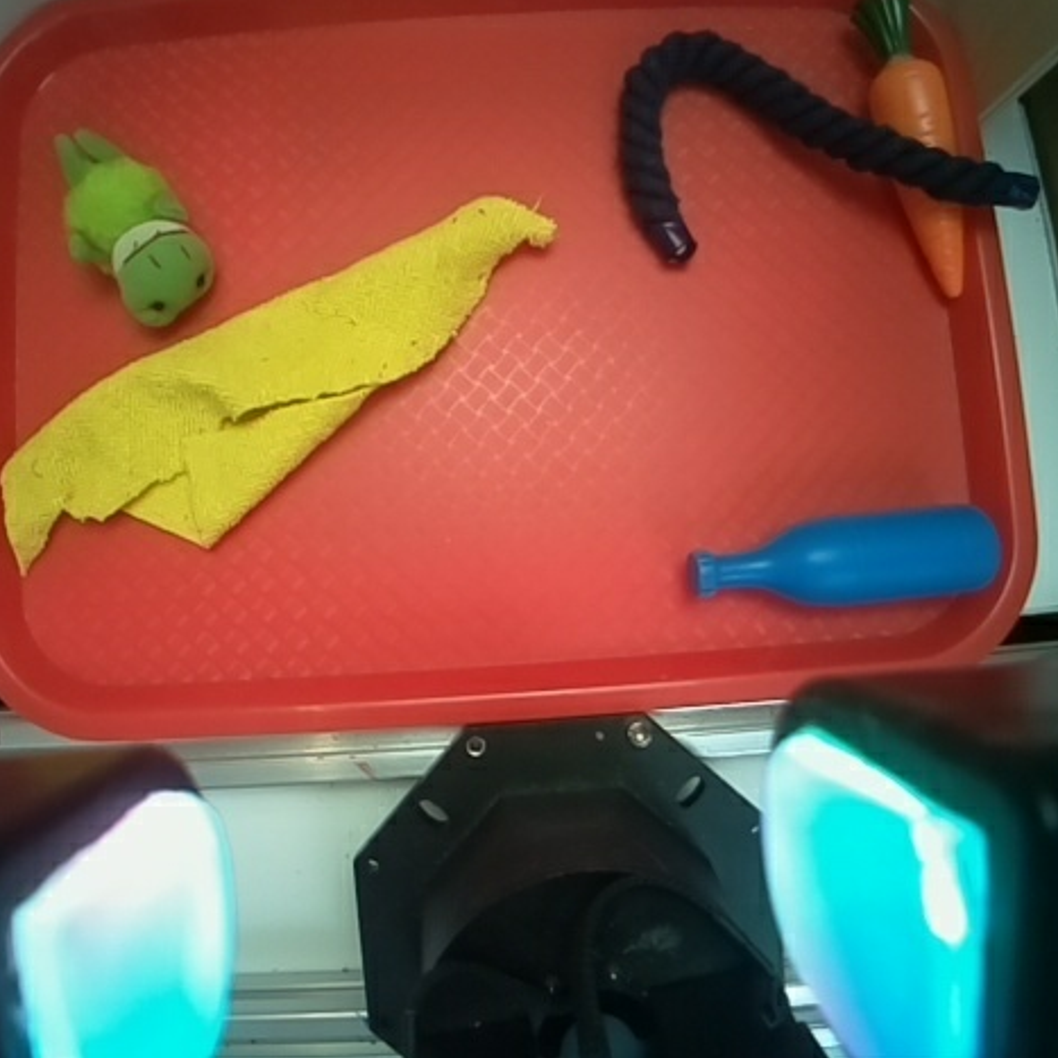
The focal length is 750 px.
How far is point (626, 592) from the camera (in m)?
0.283
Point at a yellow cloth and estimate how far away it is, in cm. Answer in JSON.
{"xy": [182, 438], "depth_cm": 27.5}
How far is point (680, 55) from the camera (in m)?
0.284
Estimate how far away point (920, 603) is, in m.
0.283
